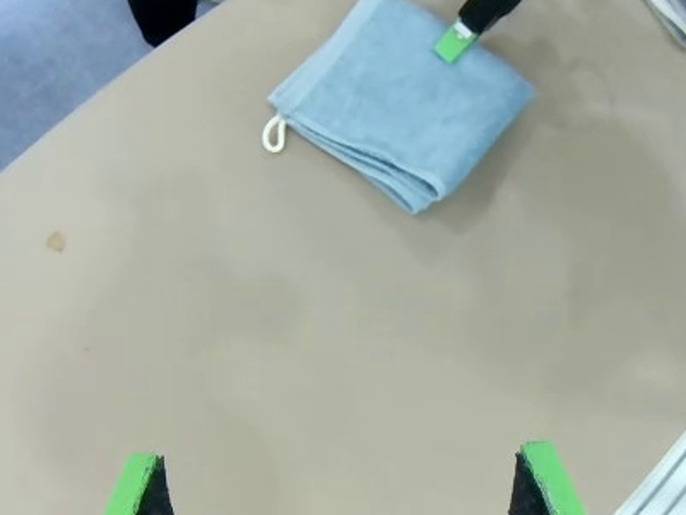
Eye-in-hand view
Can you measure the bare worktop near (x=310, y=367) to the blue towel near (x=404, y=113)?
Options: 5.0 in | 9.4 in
9.4 in
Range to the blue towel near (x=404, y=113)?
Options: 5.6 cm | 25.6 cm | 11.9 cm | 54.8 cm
54.8 cm
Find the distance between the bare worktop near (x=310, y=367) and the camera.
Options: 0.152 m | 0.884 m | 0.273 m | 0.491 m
0.491 m
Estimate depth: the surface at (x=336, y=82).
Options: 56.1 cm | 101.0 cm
56.1 cm
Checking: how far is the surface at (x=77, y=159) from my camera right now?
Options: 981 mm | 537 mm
537 mm
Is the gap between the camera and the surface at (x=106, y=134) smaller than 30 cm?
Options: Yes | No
No
